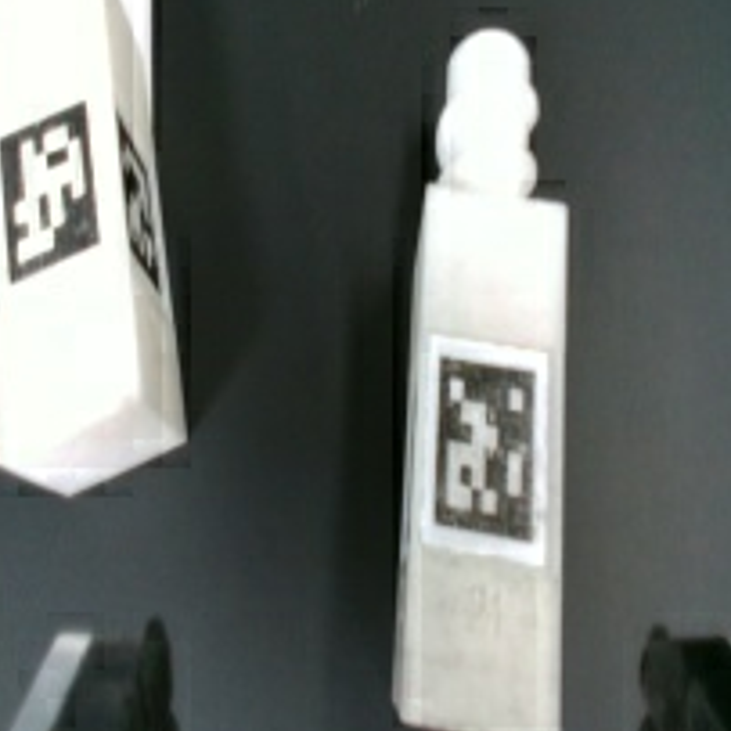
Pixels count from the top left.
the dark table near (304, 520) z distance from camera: 14.2 cm
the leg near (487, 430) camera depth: 11.5 cm
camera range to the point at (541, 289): 11.9 cm
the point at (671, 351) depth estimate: 14.9 cm
